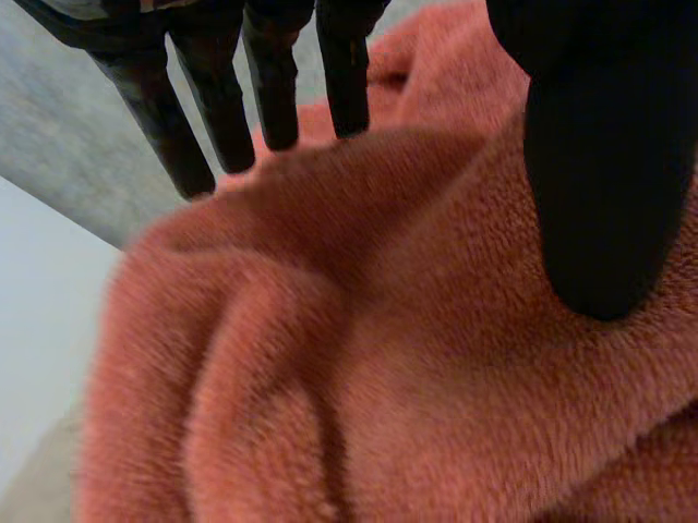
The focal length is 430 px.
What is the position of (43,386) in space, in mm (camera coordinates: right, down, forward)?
(-261, 103, 361)

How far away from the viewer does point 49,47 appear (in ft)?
1.521

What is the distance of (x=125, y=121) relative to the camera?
1.631ft

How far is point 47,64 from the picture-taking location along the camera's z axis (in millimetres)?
468

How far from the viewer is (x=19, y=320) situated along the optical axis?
389mm

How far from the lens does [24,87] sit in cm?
47.2

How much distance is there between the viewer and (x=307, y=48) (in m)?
0.501

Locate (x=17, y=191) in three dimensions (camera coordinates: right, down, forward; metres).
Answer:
(-0.385, -0.086, 0.492)

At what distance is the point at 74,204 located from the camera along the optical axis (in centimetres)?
51.7

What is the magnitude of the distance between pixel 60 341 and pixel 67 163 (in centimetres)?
22.7

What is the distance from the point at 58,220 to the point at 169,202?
0.126 m

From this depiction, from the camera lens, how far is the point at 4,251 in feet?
1.436

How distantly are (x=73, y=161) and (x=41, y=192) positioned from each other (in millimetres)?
54

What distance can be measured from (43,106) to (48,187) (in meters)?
0.093

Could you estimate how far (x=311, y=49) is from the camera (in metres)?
0.502

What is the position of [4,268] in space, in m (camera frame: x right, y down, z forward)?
(-0.344, 0.003, 0.423)

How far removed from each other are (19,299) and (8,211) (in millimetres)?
128
